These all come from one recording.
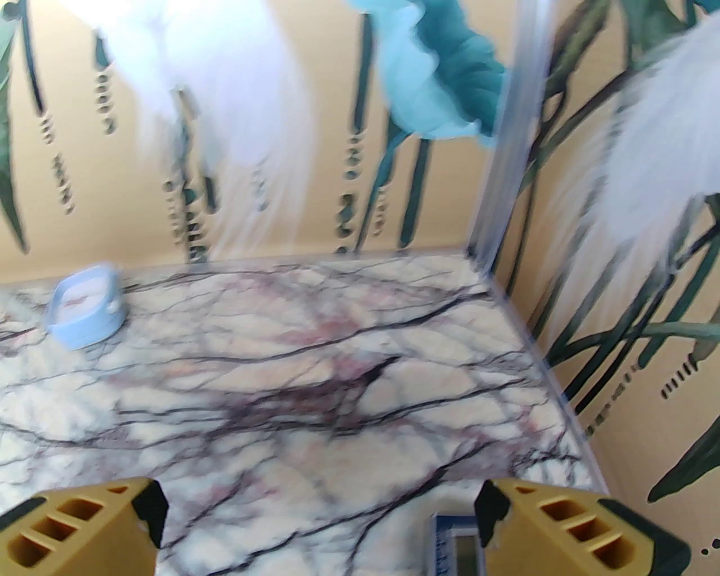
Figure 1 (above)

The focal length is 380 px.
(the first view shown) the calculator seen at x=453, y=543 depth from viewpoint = 19.0 centimeters.
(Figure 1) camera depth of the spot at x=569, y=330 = 37.0 centimeters.
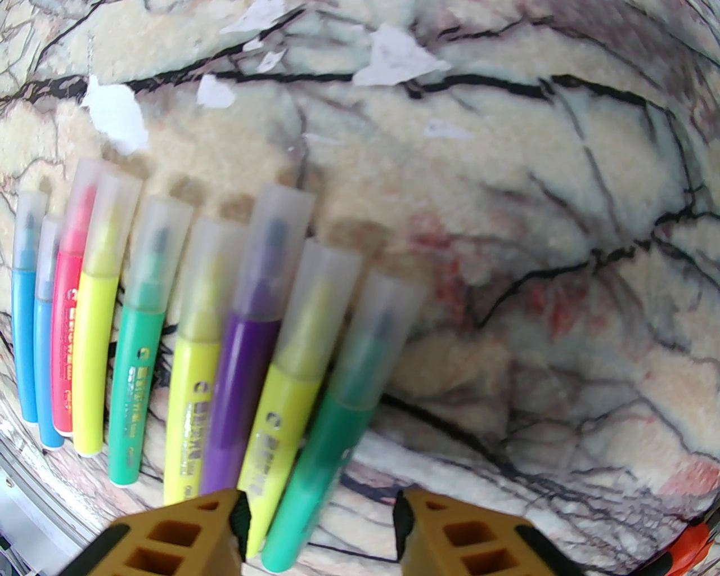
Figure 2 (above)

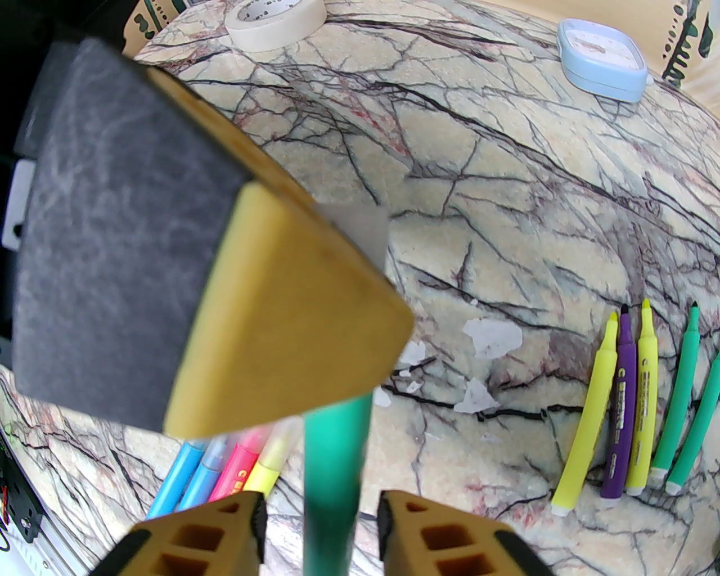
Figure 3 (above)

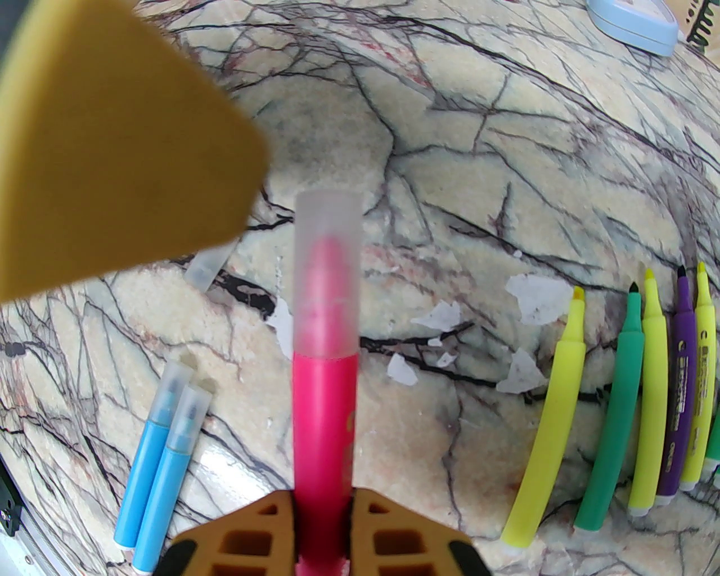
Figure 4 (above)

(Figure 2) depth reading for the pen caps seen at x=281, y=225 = 9.7 centimeters.
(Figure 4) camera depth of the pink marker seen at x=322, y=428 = 7.8 centimeters.
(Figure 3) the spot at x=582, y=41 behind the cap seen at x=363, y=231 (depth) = 14.6 centimeters.
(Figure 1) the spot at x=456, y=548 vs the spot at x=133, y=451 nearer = The spot at x=456, y=548.
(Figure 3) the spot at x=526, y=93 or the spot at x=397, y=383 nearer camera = The spot at x=397, y=383.
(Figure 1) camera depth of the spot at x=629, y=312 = 27.5 centimeters.
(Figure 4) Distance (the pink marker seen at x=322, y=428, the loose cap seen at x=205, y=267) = 14.9 centimeters.
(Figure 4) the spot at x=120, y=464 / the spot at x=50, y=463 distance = 9.1 centimeters.
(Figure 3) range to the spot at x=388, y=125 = 26.9 centimeters.
